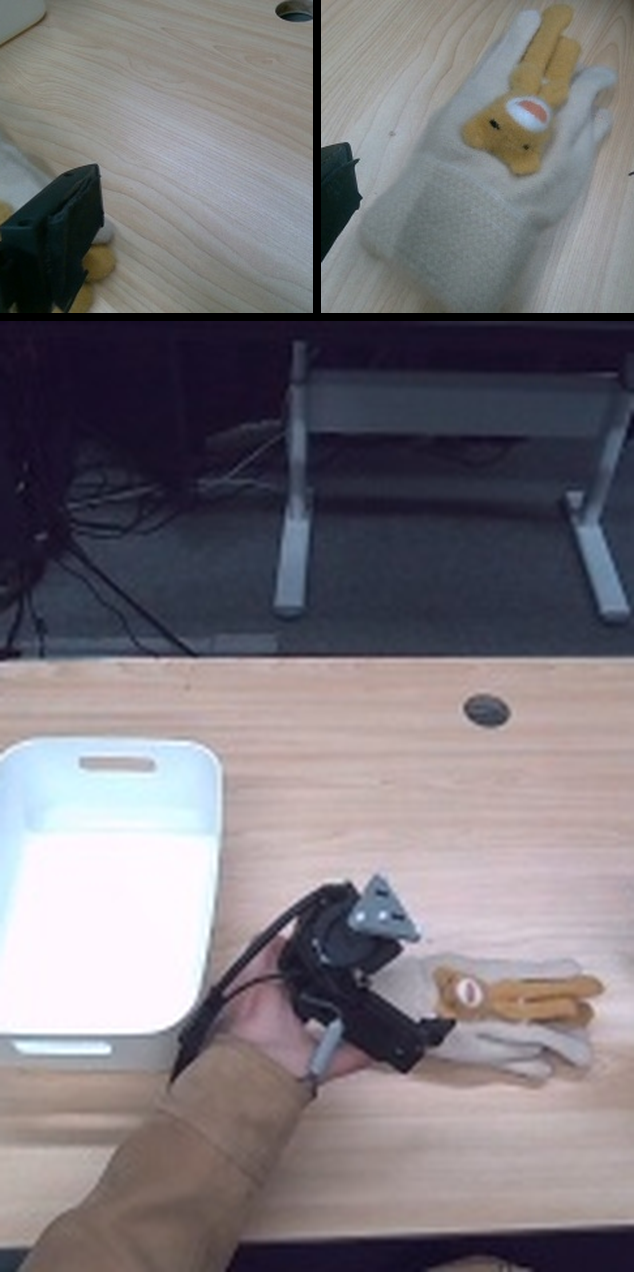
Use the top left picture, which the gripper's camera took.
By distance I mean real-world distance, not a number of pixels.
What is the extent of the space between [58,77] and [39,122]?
0.209 ft

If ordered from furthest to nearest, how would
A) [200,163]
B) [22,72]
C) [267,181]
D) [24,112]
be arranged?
[22,72] > [24,112] > [200,163] > [267,181]

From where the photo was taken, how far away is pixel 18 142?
0.904ft

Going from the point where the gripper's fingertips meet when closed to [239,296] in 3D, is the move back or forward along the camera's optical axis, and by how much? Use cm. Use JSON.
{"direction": "forward", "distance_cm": 5.1}

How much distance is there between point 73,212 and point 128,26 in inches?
12.97

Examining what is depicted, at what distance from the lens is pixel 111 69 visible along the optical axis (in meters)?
0.312

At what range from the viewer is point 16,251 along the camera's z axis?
66mm

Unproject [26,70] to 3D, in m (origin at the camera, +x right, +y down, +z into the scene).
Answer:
(-0.145, -0.097, 0.342)

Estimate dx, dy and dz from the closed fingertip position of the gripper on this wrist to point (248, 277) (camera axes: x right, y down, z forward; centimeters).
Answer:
(3.2, 6.7, 5.6)

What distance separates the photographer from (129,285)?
180mm

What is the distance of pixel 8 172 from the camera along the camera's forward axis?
218 millimetres

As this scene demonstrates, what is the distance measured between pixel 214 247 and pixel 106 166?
0.358ft

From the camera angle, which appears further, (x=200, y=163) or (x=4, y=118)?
(x=4, y=118)

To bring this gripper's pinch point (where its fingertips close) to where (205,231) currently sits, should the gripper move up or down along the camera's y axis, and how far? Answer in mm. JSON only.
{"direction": "down", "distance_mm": 44}

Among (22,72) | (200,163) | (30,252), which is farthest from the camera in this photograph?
(22,72)

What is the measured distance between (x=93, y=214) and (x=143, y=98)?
20.0 centimetres

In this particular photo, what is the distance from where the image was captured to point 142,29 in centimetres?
34.5

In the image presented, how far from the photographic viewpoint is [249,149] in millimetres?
217

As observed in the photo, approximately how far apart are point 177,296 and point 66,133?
0.564 ft

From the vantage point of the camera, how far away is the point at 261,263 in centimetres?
16.8

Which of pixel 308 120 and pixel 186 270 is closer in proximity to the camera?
pixel 186 270

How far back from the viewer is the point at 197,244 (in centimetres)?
18.4

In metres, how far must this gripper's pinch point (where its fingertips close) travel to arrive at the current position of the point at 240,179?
0.102

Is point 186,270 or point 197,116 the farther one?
point 197,116

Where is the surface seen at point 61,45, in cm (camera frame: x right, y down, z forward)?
(-11.2, -13.5, 35.9)

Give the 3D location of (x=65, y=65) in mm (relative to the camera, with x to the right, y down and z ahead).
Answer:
(-100, -102, 332)

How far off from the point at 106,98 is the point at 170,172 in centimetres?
11.3
